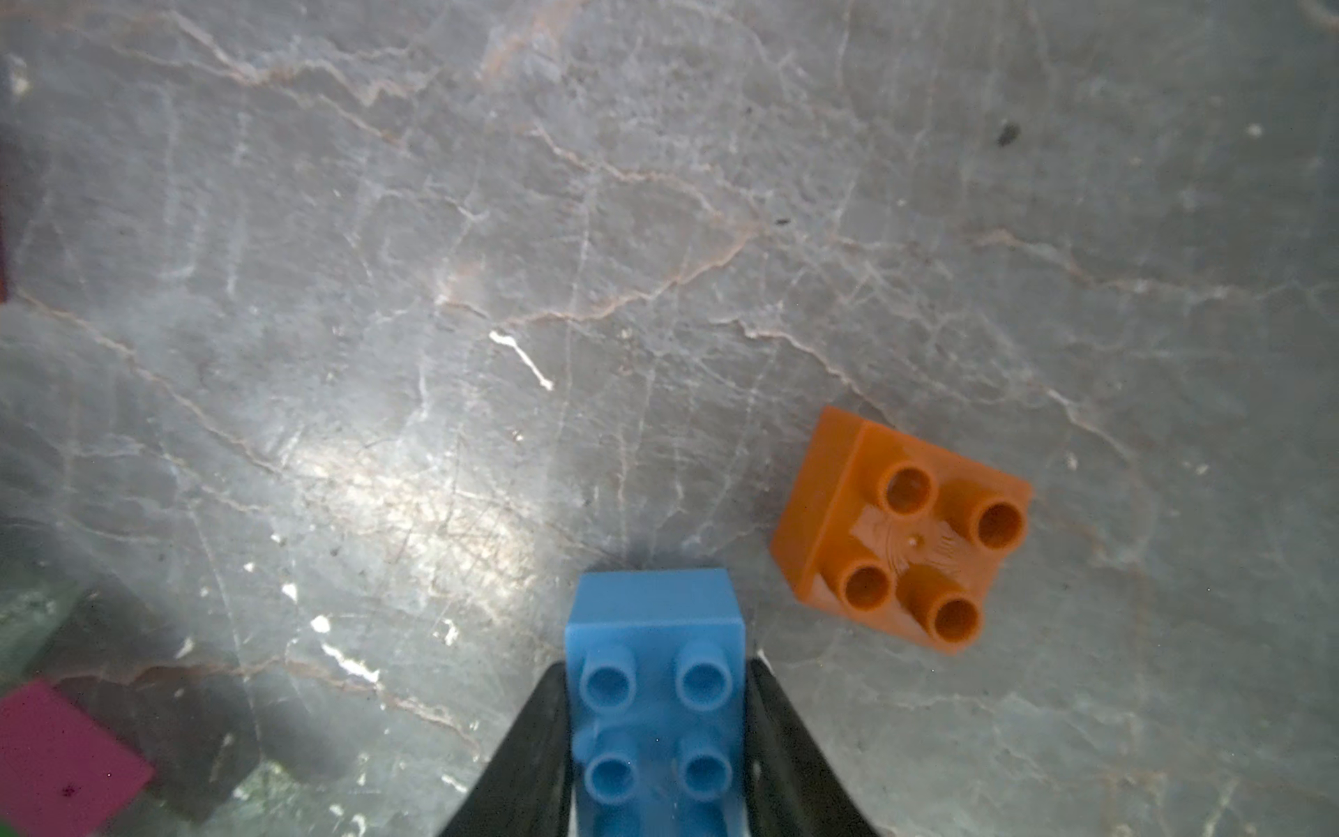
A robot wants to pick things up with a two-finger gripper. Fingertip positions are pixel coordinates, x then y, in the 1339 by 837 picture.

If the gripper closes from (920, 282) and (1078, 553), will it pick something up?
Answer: No

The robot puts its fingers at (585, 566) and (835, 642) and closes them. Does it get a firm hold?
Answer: No

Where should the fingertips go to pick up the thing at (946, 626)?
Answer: [[675, 476], [1043, 596]]

